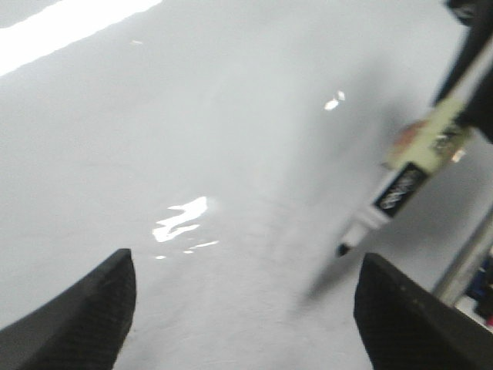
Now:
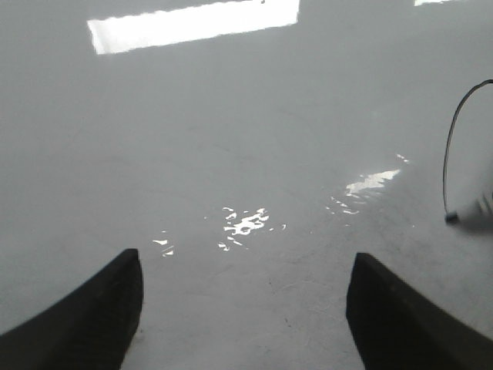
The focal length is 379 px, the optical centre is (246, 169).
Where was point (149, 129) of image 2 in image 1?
out of view
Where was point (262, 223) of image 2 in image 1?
hidden
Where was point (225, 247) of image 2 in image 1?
hidden
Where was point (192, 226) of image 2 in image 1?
hidden
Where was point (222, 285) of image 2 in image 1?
out of view
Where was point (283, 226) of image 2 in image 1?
hidden
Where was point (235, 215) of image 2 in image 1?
hidden
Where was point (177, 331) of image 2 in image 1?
out of view
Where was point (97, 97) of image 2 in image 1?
out of view
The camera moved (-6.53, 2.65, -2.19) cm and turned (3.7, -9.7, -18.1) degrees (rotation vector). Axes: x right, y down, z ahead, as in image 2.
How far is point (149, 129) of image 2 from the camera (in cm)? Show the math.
Same point in image 1: out of view, so can't triangulate
Estimated depth ≈ 20.3 cm
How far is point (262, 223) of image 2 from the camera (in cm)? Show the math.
Same point in image 1: hidden, so can't triangulate
Estimated depth ≈ 21.5 cm
